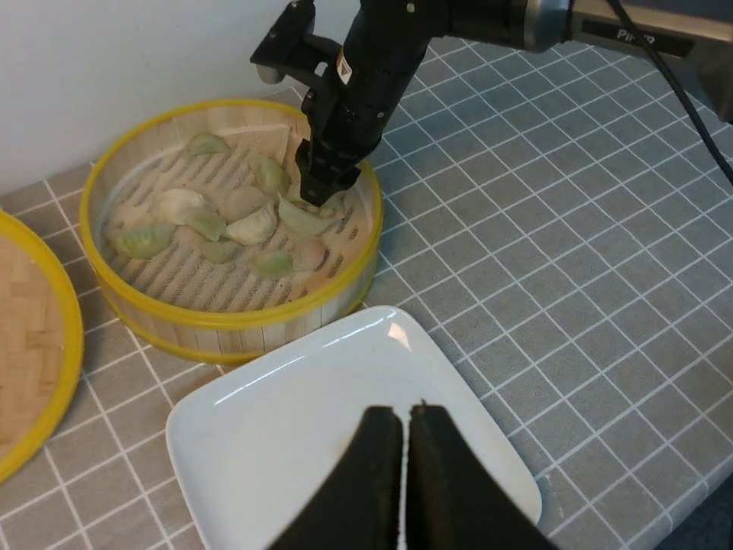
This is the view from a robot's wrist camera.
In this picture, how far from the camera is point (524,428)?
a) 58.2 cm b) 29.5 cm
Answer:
a) 58.2 cm
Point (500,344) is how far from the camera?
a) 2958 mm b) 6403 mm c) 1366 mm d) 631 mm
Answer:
d) 631 mm
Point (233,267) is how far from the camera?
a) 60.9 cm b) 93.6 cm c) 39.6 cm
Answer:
a) 60.9 cm
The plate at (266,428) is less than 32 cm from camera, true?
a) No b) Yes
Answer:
a) No
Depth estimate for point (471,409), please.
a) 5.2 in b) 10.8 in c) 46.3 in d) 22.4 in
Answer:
d) 22.4 in
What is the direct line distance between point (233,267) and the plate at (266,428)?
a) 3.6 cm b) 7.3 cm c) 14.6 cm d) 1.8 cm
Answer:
c) 14.6 cm
